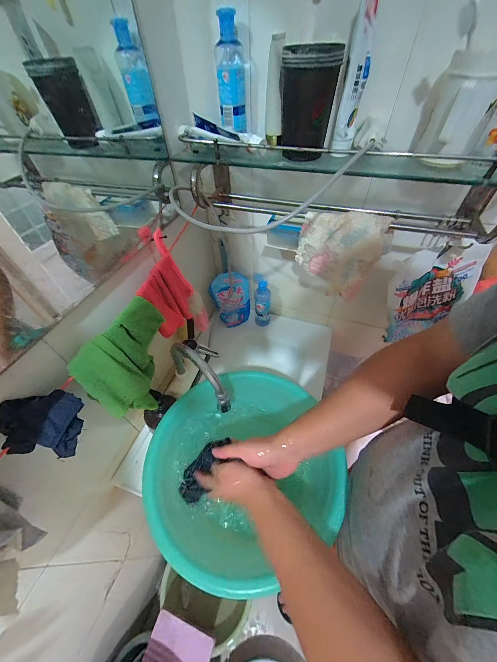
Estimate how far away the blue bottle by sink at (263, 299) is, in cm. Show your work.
Endpoints: (262, 278), (262, 326)
Real size ≈ 15.4 cm
Apparent size = 326 - 278 = 48 px
Focal length ≈ 250 px
Depth = focal length · real size / apparent size = 250 · 15.4 / 48 = 80.2 cm
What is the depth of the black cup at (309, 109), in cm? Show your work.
Endpoints: (314, 43), (306, 161)
Real size ≈ 18.9 cm
Apparent size = √((314 - 306)² + (161 - 43)²) = 118 px
Depth = focal length · real size / apparent size = 250 · 18.9 / 118 = 40.0 cm
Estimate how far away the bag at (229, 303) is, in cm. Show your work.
Endpoints: (230, 271), (230, 328)
Real size ≈ 18.1 cm
Apparent size = 328 - 271 = 57 px
Depth = focal length · real size / apparent size = 250 · 18.1 / 57 = 79.4 cm
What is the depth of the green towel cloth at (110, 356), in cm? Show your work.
Endpoints: (85, 392), (163, 318)
Real size ≈ 18.6 cm
Apparent size = √((163 - 85)² + (392 - 318)²) = 108 px
Depth = focal length · real size / apparent size = 250 · 18.6 / 108 = 43.1 cm
